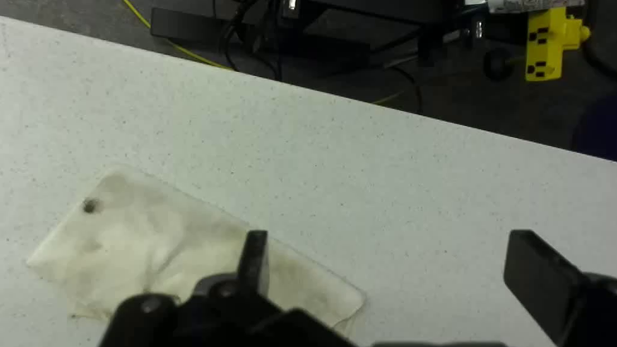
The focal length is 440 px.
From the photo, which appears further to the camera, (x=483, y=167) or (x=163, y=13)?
(x=163, y=13)

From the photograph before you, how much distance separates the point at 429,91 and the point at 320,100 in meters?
1.02

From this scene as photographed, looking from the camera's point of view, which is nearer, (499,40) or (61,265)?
(61,265)

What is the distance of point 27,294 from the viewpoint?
40.9cm

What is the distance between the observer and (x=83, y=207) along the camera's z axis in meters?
0.41

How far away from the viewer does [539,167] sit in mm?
538

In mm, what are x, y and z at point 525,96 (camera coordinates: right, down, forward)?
(717, -255, 1483)

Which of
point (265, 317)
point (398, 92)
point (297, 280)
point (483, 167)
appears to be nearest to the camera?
point (265, 317)

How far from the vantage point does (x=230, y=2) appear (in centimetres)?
129.4

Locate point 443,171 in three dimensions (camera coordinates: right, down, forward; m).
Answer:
(0.153, -0.002, 0.506)

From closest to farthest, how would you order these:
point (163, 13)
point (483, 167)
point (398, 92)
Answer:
point (483, 167), point (163, 13), point (398, 92)

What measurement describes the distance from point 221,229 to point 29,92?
215 mm

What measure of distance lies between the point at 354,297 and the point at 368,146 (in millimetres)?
170

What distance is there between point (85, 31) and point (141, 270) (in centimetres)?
102.1

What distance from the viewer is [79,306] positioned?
422mm

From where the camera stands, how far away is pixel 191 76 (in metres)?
0.43

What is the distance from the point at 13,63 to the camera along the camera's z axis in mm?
390

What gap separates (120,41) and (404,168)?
3.383ft

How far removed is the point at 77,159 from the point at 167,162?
0.08m

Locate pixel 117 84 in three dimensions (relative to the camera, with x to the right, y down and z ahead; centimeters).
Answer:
(-17.9, -8.4, 41.3)

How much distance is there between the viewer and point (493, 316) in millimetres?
543

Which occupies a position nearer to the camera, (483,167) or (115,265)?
(115,265)

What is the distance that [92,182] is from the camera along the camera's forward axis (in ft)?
1.36
